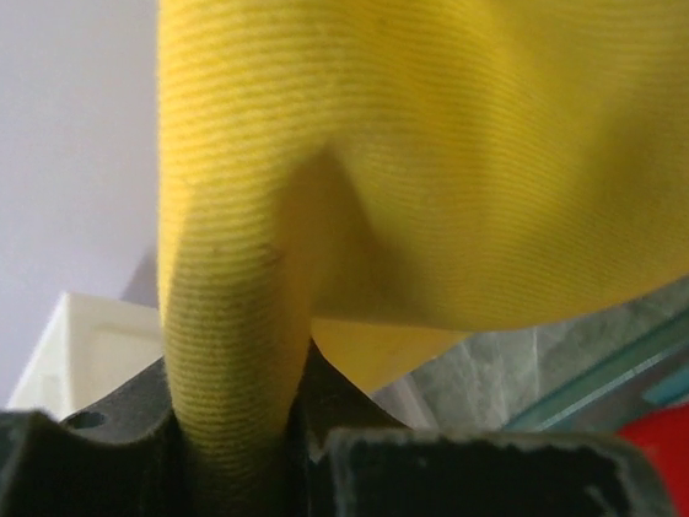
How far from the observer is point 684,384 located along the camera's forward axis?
0.238m

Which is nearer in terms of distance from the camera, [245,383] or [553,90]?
[245,383]

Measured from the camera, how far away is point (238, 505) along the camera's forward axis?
0.079 m

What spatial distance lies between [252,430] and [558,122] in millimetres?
74

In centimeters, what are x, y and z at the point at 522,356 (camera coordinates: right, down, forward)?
(11.5, 6.5, 36.5)

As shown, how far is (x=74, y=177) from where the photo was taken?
264 millimetres

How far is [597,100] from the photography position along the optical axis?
0.326ft

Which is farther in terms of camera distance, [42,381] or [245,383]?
[42,381]

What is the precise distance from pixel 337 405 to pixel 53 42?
221 millimetres

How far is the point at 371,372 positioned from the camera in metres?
0.164

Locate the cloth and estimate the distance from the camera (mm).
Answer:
[495, 145], 93 mm

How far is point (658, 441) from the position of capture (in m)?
0.236

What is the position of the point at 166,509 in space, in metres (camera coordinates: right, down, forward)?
(-0.022, 0.031, 0.064)

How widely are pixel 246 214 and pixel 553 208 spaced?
6.5 cm

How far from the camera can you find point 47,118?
0.240m

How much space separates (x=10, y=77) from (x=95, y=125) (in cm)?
4.2

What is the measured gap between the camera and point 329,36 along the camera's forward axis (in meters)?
0.061

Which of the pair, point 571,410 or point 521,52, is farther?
point 571,410
